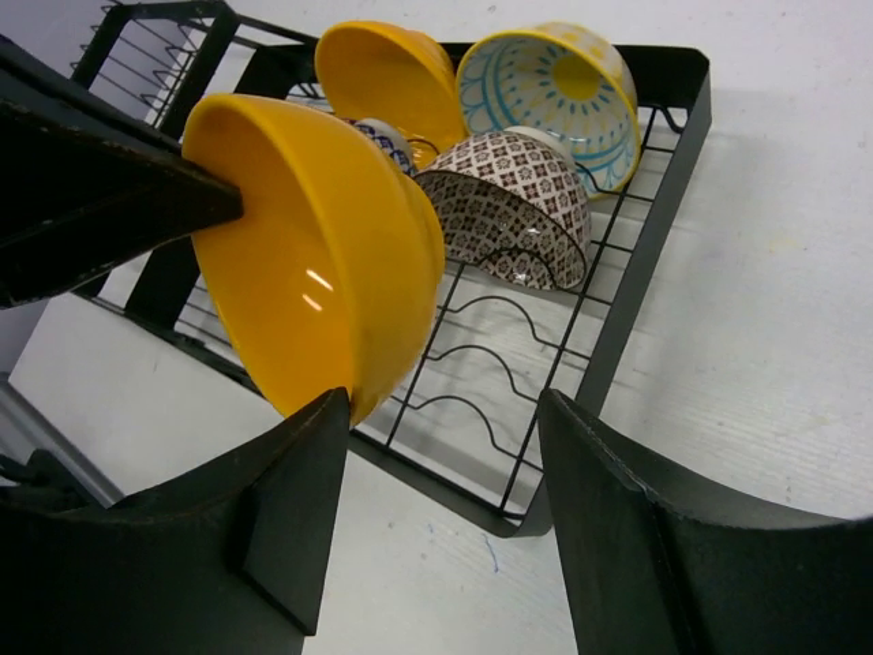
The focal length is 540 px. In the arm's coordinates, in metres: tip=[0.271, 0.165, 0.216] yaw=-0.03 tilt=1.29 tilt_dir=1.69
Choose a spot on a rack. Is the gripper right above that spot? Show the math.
Rack: at (453, 433)
Where the gripper would land: (600, 480)
Offset right in the picture ≈ -0.094 m
Offset up in the picture ≈ 0.036 m
Picture right, in the arm's axes = (cos(yaw), sin(yaw)) = (cos(-0.03), sin(-0.03)) = (1.000, -0.030)
Picture up, in the arm's axes = (-sin(yaw), cos(yaw)) = (0.030, 1.000)
Move = offset right × picture right + offset up × picture up = -0.094 × (1.000, -0.030) + 0.036 × (0.030, 1.000) = (-0.093, 0.039) m
Target = tip + move = (0.271, 0.165) + (-0.093, 0.039) = (0.178, 0.204) m
Distance to move = √((-0.093)² + 0.039²) = 0.101 m
Lined up (within 0.02 m)? 0.101 ≥ 0.02, so no
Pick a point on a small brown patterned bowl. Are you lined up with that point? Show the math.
Small brown patterned bowl: at (501, 184)
Where the gripper would land: (600, 480)
Offset right in the picture ≈ -0.007 m
Offset up in the picture ≈ 0.126 m
Picture right, in the arm's axes = (cos(yaw), sin(yaw)) = (cos(-0.03), sin(-0.03)) = (1.000, -0.030)
Picture up, in the arm's axes = (-sin(yaw), cos(yaw)) = (0.030, 1.000)
Move = offset right × picture right + offset up × picture up = -0.007 × (1.000, -0.030) + 0.126 × (0.030, 1.000) = (-0.003, 0.126) m
Target = tip + move = (0.271, 0.165) + (-0.003, 0.126) = (0.268, 0.291) m
Distance to move = √((-0.003)² + 0.126²) = 0.126 m
Lined up (within 0.02 m)? 0.126 ≥ 0.02, so no
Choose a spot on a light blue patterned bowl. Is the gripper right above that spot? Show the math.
Light blue patterned bowl: at (553, 78)
Where the gripper would land: (600, 480)
Offset right in the picture ≈ 0.011 m, after correcting for the viewing angle (in raw pixels, the point is left of the landing spot)
Offset up in the picture ≈ 0.243 m
Picture right, in the arm's axes = (cos(yaw), sin(yaw)) = (cos(-0.03), sin(-0.03)) = (1.000, -0.030)
Picture up, in the arm's axes = (-sin(yaw), cos(yaw)) = (0.030, 1.000)
Move = offset right × picture right + offset up × picture up = 0.011 × (1.000, -0.030) + 0.243 × (0.030, 1.000) = (0.018, 0.243) m
Target = tip + move = (0.271, 0.165) + (0.018, 0.243) = (0.289, 0.408) m
Distance to move = √(0.018² + 0.243²) = 0.244 m
Lined up (within 0.02 m)? 0.244 ≥ 0.02, so no
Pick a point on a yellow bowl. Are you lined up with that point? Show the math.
Yellow bowl: at (383, 71)
Where the gripper would land: (600, 480)
Offset right in the picture ≈ -0.109 m
Offset up in the picture ≈ 0.289 m
Picture right, in the arm's axes = (cos(yaw), sin(yaw)) = (cos(-0.03), sin(-0.03)) = (1.000, -0.030)
Picture up, in the arm's axes = (-sin(yaw), cos(yaw)) = (0.030, 1.000)
Move = offset right × picture right + offset up × picture up = -0.109 × (1.000, -0.030) + 0.289 × (0.030, 1.000) = (-0.100, 0.292) m
Target = tip + move = (0.271, 0.165) + (-0.100, 0.292) = (0.171, 0.457) m
Distance to move = √((-0.100)² + 0.292²) = 0.309 m
Lined up (within 0.02 m)? 0.309 ≥ 0.02, so no
